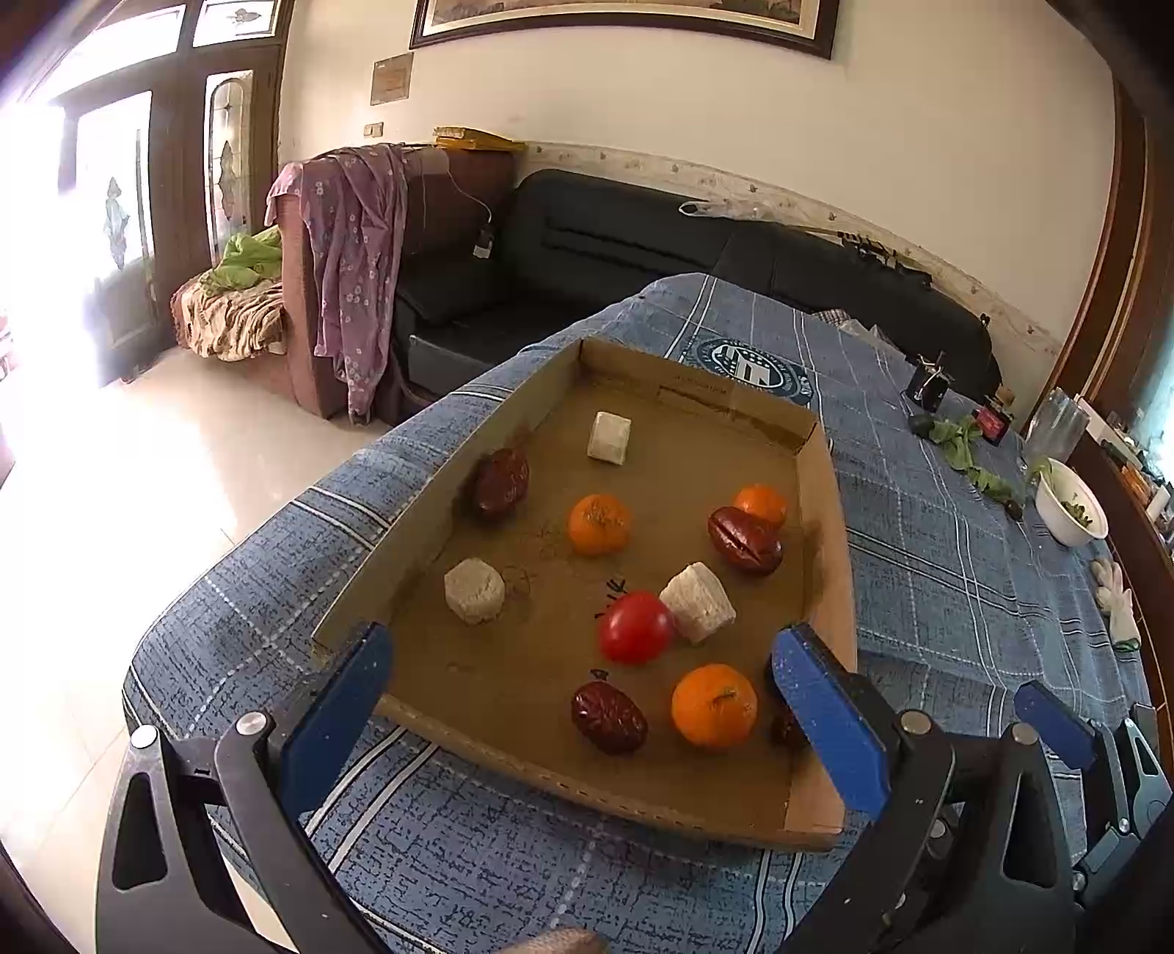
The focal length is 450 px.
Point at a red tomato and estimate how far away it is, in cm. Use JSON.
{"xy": [635, 628], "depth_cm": 17.4}
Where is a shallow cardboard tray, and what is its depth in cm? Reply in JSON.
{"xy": [833, 558], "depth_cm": 22.1}
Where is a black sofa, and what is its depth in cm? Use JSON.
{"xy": [624, 243], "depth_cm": 132.9}
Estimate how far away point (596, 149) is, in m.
1.387
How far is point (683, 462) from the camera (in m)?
0.302
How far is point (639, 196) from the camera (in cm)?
128.0
